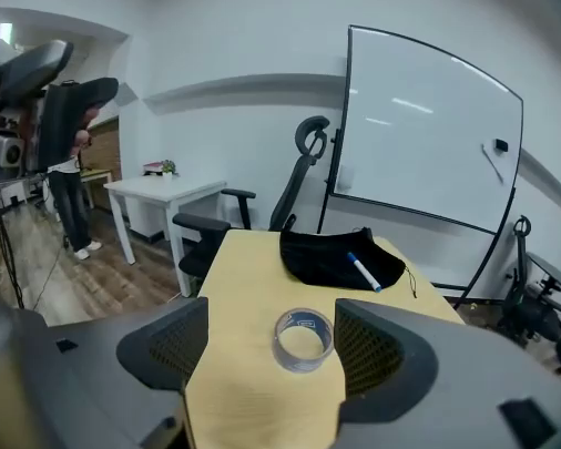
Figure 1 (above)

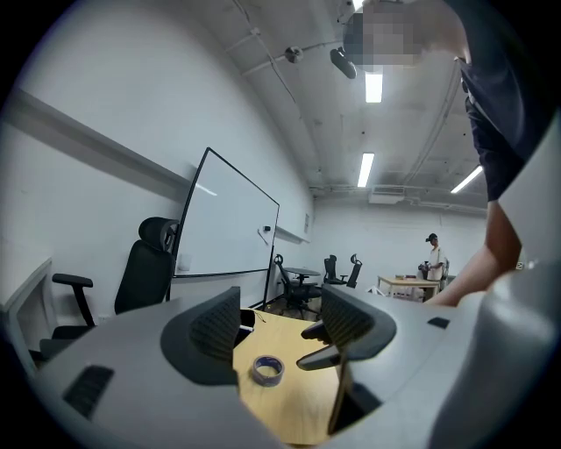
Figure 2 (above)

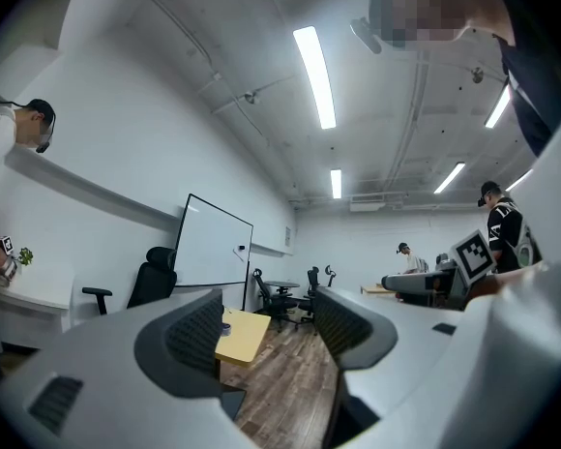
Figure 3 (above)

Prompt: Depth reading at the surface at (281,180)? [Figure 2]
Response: 2.11 metres.

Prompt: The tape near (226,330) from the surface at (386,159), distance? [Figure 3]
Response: 3.64 metres.

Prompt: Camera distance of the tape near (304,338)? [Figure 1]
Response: 0.24 metres.

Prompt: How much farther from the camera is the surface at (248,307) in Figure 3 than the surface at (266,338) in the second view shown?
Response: 1.97 metres.

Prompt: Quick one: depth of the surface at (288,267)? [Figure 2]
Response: 2.58 metres.

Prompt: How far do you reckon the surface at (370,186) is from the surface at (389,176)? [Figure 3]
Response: 0.60 metres.

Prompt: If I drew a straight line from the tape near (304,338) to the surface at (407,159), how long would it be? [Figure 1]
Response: 0.83 metres.

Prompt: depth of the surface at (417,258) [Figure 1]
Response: 1.05 metres.

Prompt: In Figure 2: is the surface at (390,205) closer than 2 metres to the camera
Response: No.

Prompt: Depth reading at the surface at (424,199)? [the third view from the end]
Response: 0.68 metres.

